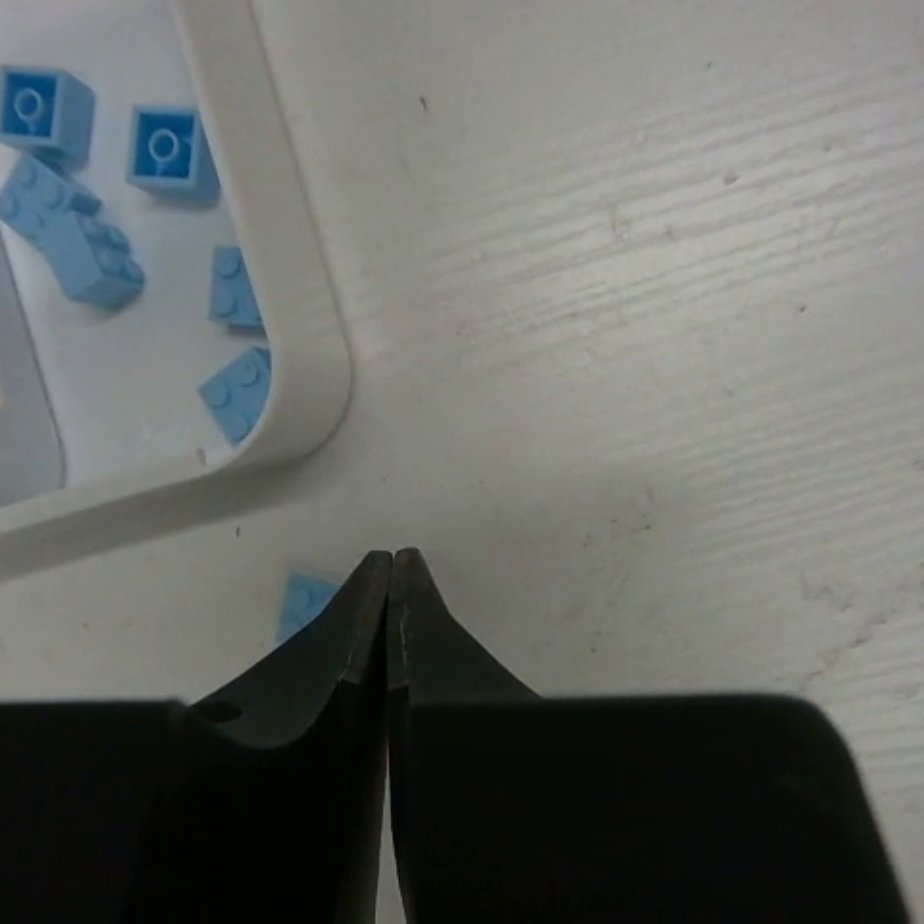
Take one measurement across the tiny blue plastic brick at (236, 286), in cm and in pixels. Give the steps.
True span ~ 1.6 cm
Opposite edges: (236, 247), (236, 328)
Span in pixels = 328 - 247 = 81 px
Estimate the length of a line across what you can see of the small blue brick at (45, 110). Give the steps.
True span ~ 1.8 cm
Opposite edges: (40, 153), (50, 69)
Span in pixels = sqrt((50 - 40)**2 + (153 - 69)**2) = 85 px
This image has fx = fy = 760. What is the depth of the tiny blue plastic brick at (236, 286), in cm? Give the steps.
Depth = focal length * true span / span in pixels = 760 * 1.6 / 81 = 15.0 cm
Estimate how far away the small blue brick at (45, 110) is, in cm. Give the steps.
Depth = focal length * true span / span in pixels = 760 * 1.8 / 85 = 16.1 cm
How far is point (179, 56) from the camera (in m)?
0.16
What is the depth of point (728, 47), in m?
0.14
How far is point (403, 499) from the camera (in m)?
0.16
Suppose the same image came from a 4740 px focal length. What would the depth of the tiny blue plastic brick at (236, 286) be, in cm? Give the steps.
Depth = focal length * true span / span in pixels = 4740 * 1.6 / 81 = 93.6 cm
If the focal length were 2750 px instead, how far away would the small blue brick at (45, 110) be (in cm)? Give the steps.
Depth = focal length * true span / span in pixels = 2750 * 1.8 / 85 = 58.2 cm
